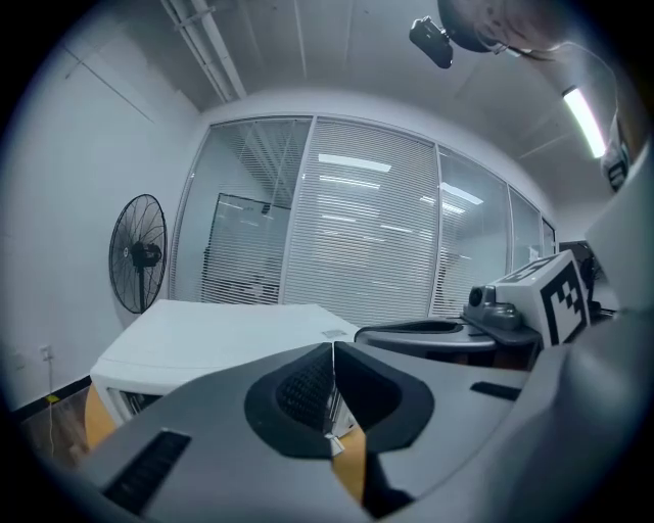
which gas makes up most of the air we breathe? nitrogen makes up most of the air, at about 78 percent.
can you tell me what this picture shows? it's a fisheye view from a gripper in a white-walled room, with a white surface ahead, a black fan on the left and a row of big glass panels at the back.
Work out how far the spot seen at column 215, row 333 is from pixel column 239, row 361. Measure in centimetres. About 8cm apart.
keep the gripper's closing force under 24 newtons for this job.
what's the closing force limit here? the closing force has to stay under 24 newtons.
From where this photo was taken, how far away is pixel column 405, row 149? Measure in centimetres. 102cm or so.
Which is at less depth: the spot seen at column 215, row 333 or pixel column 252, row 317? The spot seen at column 215, row 333, I think.
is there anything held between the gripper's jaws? no, the gripper doesn't appear to be holding anything.
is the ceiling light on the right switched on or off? it's switched on and glowing white.
